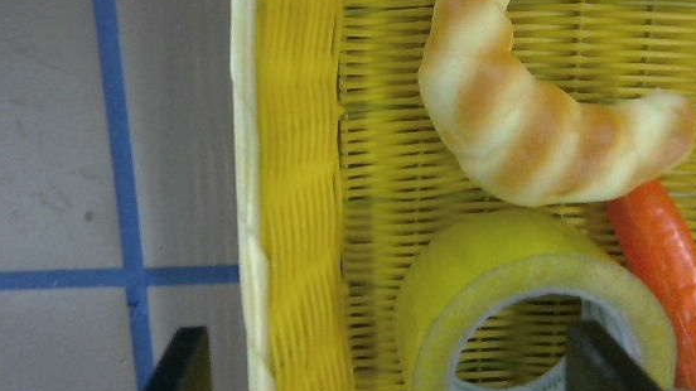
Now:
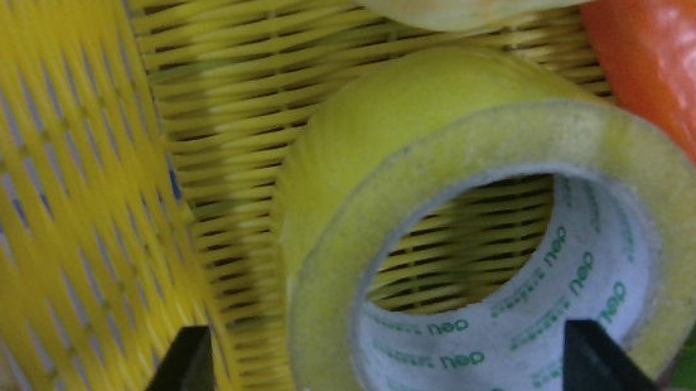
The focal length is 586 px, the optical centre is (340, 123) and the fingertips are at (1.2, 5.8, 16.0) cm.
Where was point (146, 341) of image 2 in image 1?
[318, 366]
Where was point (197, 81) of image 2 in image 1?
[368, 209]
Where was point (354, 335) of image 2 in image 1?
[450, 376]
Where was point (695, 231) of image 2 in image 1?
[662, 347]
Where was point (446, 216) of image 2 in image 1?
[507, 319]
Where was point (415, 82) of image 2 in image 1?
[500, 230]
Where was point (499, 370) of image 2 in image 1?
out of view
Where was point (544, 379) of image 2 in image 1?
out of view
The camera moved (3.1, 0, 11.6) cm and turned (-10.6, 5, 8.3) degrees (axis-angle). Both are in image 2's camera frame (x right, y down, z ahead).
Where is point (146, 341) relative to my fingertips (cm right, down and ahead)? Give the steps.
Match in image 1: (318, 366)
Lens distortion: small
With the camera's turn undone = (318, 366) rotated by (10.6, -5, -8.3) degrees = (295, 252)
Shift in x = 295 - 146 = 149 px
Pixels from centre = 295 - 340 = -45 px
Depth = (focal length · move right - pixels from centre · move ahead) / shift = (586 · 3.1 - (-45) · 11.6) / 149 = (1816.6 - (-522)) / 149 = 2338.6 / 149 = 15.7 cm
Right of the camera = (x - centre x) · depth / focal length = (146 - 340) · 15.7 / 586 = -5.2 cm
Down from the camera = (y - centre y) · depth / focal length = (341 - 123) · 15.7 / 586 = 5.8 cm
Offset = (right, down, depth) - fingertips = (-5.2, 5.8, 15.7) - (1.2, 5.8, 16.0) = (-6.4, 0.0, -0.3) cm
Would the fingertips close on that exact spot? no
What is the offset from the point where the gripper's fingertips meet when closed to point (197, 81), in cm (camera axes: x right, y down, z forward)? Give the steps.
Match in image 1: (368, 209)
Lens distortion: small
With the camera's turn undone = (368, 209) rotated by (10.6, -5, -8.3) degrees = (321, 99)
Shift in x = 321 - 197 = 124 px
Pixels from centre = 321 - 340 = -19 px
Depth = (focal length · move right - pixels from centre · move ahead) / shift = (586 · 3.1 - (-19) · 11.6) / 124 = (1816.6 - (-220.4)) / 124 = 2037 / 124 = 16.4 cm
Right of the camera = (x - centre x) · depth / focal length = (197 - 340) · 16.4 / 586 = -4.0 cm
Down from the camera = (y - centre y) · depth / focal length = (81 - 123) · 16.4 / 586 = -1.2 cm
Offset = (right, down, depth) - fingertips = (-4.0, -1.2, 16.4) - (1.2, 5.8, 16.0) = (-5.2, -7.0, 0.4) cm
Would the fingertips close on that exact spot? no
